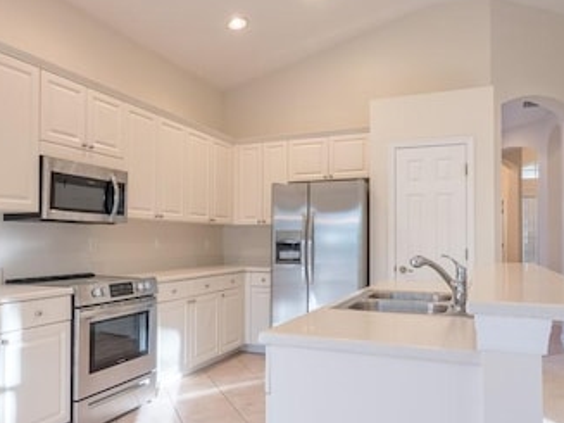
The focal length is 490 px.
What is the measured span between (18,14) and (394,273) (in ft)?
11.5

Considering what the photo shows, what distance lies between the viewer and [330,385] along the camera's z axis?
4.67ft

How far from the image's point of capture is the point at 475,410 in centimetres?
125

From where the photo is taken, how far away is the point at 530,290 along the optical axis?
1.29 m

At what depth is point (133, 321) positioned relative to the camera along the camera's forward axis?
336 cm

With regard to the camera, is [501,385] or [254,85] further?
[254,85]

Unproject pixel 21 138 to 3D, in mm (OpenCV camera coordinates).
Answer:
(-1530, -420, 2877)

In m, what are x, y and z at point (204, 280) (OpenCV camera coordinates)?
(-0.69, 0.62, 4.27)

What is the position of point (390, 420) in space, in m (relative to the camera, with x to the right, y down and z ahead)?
(0.30, 0.59, 1.34)

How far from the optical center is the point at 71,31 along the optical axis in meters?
3.77

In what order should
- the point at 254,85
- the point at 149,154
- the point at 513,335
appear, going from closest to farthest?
1. the point at 513,335
2. the point at 149,154
3. the point at 254,85

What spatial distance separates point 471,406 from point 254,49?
4472 millimetres

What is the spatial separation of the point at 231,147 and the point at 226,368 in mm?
2320

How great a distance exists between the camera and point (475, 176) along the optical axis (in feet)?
13.9

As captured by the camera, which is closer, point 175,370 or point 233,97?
point 175,370

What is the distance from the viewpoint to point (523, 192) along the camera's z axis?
11525 millimetres

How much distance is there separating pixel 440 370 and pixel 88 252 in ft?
10.3

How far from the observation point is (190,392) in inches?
144

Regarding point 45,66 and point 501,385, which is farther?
point 45,66

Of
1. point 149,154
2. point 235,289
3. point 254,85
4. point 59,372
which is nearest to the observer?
point 59,372

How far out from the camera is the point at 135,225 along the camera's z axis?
4.30 m

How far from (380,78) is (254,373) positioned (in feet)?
10.3

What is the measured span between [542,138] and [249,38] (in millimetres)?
4534
